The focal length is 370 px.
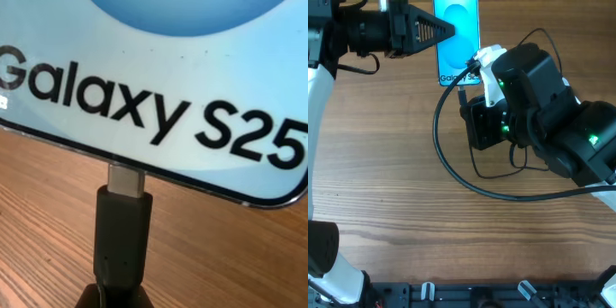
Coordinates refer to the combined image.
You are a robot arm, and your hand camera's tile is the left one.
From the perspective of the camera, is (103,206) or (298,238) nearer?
(103,206)

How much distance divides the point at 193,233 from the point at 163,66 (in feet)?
1.192

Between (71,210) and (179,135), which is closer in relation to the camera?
(179,135)

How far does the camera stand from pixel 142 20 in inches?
2.52

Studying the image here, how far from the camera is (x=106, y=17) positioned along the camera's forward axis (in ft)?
0.213

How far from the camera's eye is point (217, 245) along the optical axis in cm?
40.0

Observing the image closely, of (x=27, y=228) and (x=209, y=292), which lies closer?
(x=209, y=292)

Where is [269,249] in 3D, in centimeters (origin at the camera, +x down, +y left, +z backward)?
(9.9, -11.7, -38.6)

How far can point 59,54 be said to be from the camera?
0.220 feet

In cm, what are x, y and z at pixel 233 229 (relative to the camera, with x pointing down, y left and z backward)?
(8.2, -8.4, -40.1)

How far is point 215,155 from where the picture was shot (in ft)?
0.216

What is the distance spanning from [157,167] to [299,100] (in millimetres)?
26

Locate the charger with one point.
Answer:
(125, 236)

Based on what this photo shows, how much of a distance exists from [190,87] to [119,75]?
13 mm

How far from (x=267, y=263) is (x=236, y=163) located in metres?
0.351

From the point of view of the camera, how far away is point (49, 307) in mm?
424

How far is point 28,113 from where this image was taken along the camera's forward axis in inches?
2.76

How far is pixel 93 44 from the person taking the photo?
66mm
